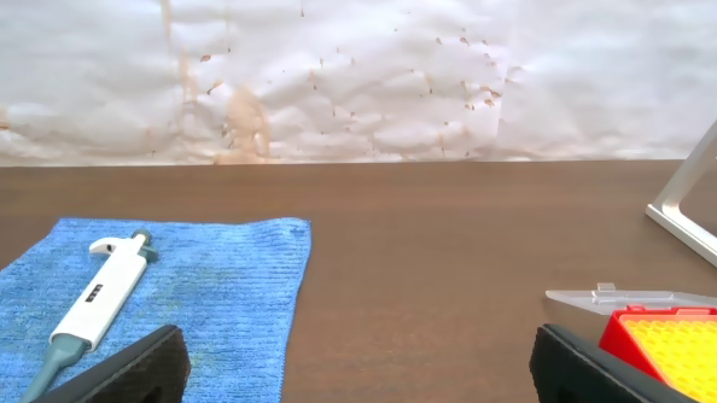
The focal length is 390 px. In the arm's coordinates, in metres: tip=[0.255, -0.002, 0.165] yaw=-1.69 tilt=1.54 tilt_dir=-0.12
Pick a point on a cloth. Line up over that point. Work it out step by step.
Cloth: at (217, 288)
Going straight down, the gripper lands: below the image
Error right in the image: about -0.132 m
Error up in the image: about 0.203 m
Image right, in the arm's axes = (cos(yaw), sin(yaw)) = (cos(-1.69), sin(-1.69)) = (-0.119, -0.993)
Image up, in the arm's axes = (-sin(yaw), cos(yaw)) = (0.993, -0.119)
Move = error right * image right + error up * image up = -0.132 * (-0.119, -0.993) + 0.203 * (0.993, -0.119) = (0.217, 0.107) m
Target = tip + move = (0.255, -0.002) + (0.217, 0.107) = (0.472, 0.105) m
Length of the move = sqrt(0.217^2 + 0.107^2) = 0.242 m
Lined up before moving (within 0.02 m)? 0.242 >= 0.02, so no
